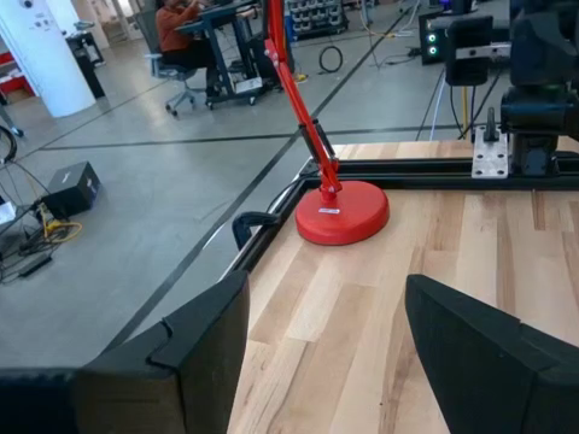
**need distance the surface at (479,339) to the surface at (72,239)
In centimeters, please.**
around 293.0 cm

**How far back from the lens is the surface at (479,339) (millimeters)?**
around 71 mm

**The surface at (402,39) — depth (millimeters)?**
around 4877 mm

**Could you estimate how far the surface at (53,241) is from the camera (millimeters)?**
around 2628 mm

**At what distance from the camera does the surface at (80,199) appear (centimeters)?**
around 287.8 cm

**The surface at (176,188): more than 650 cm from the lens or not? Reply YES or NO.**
NO

